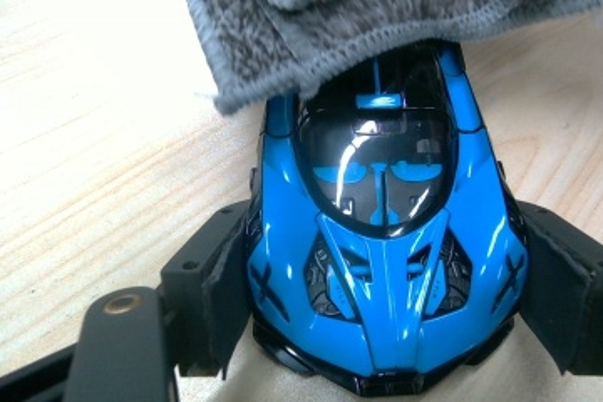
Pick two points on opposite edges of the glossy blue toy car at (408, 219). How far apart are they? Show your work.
Physical size ≈ 6.0 cm
Opposite edges: (248, 278), (505, 184)
Size in the image = √((505 − 248)² + (278 − 184)²) = 274 px
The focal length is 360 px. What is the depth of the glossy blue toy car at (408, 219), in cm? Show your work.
Depth = focal length × physical size / size in the image = 360 × 6.0 / 274 = 7.9 cm
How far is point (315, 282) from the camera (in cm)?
7.5
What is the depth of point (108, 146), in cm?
13.0
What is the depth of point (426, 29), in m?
0.093
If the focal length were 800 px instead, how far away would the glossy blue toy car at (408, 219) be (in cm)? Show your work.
Depth = focal length × physical size / size in the image = 800 × 6.0 / 274 = 17.5 cm
